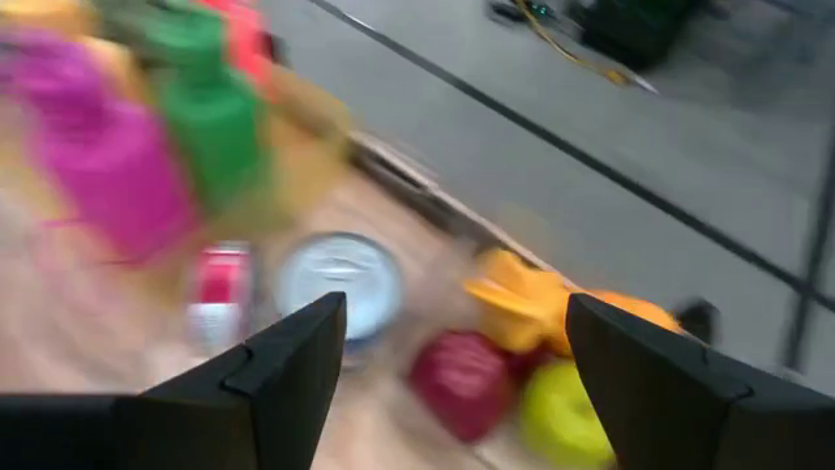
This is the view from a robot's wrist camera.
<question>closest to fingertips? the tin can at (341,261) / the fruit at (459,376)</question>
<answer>the fruit</answer>
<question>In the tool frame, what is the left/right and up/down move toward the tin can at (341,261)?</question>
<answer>6.7 cm left; 7.0 cm down</answer>
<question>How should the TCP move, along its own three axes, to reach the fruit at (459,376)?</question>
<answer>1.5 cm right; 11.6 cm down; 11.8 cm forward</answer>
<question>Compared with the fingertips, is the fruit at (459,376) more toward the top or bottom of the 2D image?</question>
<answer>bottom</answer>
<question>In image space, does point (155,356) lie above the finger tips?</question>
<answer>no</answer>
